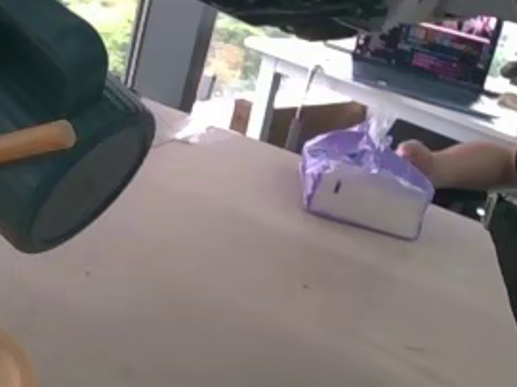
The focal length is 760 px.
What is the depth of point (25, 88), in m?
0.23
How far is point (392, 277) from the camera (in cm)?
53.6
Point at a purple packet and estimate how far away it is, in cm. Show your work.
Pixel: (371, 182)
Opposite edges: (303, 158), (432, 192)
Span in the image = sqrt((432 - 303)^2 + (192 - 158)^2) = 133 px
True span: about 11.0 cm
Distance from the camera = focal length * true span / span in the image = 760 * 11.0 / 133 = 62.9 cm
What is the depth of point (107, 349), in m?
0.37
